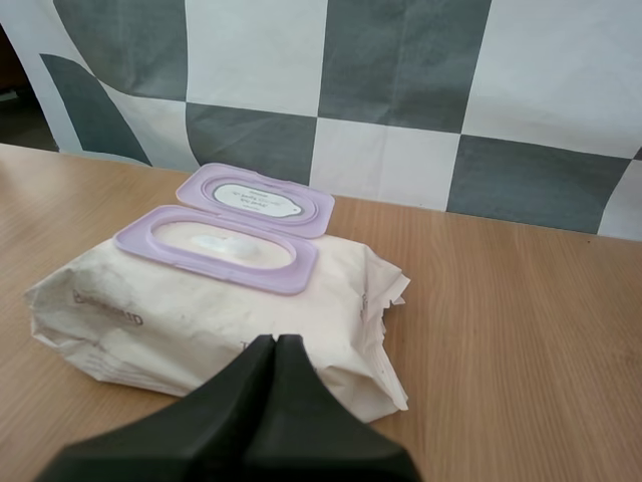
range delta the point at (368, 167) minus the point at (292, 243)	186 mm.
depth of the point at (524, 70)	360 mm.
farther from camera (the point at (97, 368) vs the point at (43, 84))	The point at (43, 84).
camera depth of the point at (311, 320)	195 mm.
